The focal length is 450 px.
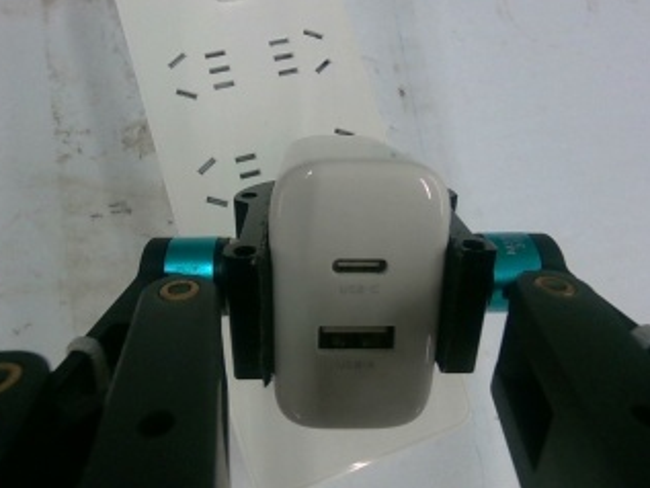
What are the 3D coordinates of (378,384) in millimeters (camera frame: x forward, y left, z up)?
(97, -11, -30)

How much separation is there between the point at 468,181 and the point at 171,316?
0.177 m

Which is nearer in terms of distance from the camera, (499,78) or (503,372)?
(503,372)

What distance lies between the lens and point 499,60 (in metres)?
0.227

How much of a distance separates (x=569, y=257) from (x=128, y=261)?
7.97 inches

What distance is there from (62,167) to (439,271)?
161 millimetres

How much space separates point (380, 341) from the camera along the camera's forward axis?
0.094 meters

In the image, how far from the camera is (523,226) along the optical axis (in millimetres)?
217

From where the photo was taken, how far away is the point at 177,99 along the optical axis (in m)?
0.161

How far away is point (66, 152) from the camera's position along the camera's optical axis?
178mm

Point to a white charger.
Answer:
(357, 296)

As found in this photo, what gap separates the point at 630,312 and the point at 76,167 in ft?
0.864

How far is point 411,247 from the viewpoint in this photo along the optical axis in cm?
8.9

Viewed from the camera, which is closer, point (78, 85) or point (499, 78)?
point (78, 85)

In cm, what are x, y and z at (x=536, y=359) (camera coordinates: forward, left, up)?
(6.9, -3.2, -1.8)

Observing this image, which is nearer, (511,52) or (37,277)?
(37,277)

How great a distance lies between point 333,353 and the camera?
94mm

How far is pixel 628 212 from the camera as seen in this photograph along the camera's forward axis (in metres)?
0.231

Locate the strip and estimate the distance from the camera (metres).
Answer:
(251, 91), 0.167 metres
